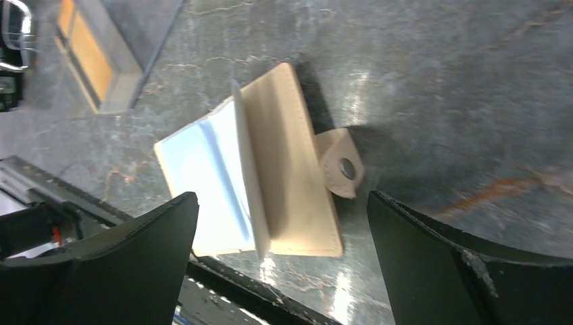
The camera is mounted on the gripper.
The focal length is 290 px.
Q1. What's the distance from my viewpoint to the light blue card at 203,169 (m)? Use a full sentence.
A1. Measured from the camera, the light blue card at 203,169 is 0.213 m away.

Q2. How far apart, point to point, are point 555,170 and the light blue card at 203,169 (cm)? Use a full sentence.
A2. The straight-line distance between point 555,170 and the light blue card at 203,169 is 19.3 cm.

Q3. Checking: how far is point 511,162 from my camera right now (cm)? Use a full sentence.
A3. The z-distance from the camera to point 511,162 is 11.7 cm.

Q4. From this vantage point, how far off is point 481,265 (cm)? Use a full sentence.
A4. Point 481,265 sits 6.4 cm from the camera.

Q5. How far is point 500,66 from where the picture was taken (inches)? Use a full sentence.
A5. The camera sees point 500,66 at a depth of 4.4 in.

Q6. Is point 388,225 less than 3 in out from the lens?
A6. No

